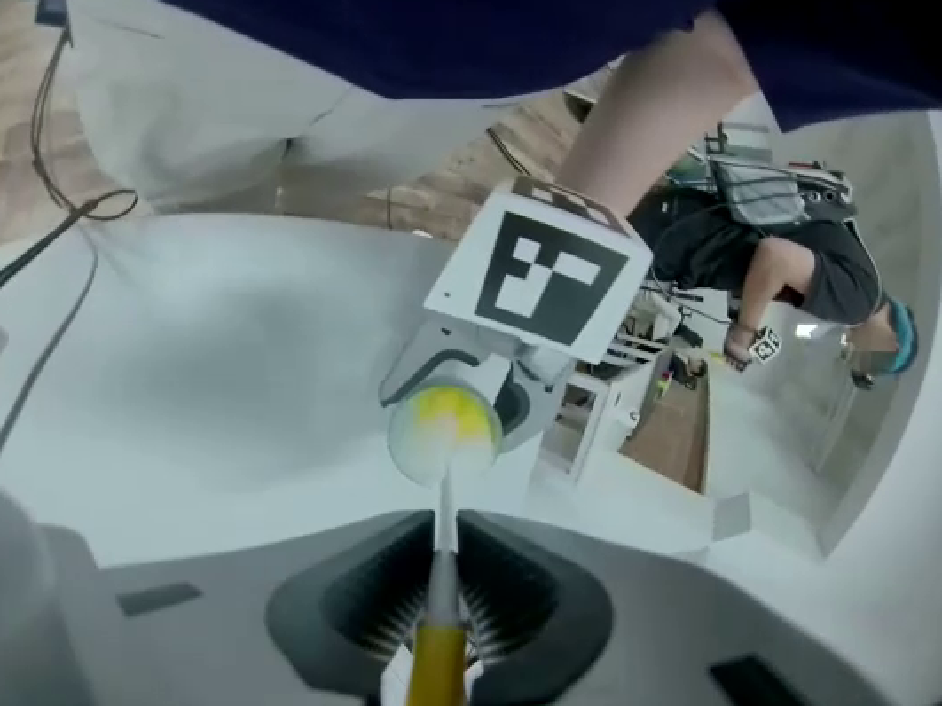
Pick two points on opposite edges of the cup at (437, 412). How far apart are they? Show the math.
Real span ≈ 5.8 cm
Endpoints: (429, 383), (452, 463)
Apparent span = √((452 - 429)² + (463 - 383)²) = 83 px
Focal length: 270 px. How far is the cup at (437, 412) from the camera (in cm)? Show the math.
Depth = focal length · real span / apparent span = 270 · 5.8 / 83 = 18.9 cm
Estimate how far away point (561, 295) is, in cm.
10.6
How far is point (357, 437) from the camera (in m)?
0.314
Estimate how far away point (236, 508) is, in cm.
23.9
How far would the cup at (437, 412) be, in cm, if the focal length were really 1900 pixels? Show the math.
Depth = focal length · real span / apparent span = 1900 · 5.8 / 83 = 132.8 cm
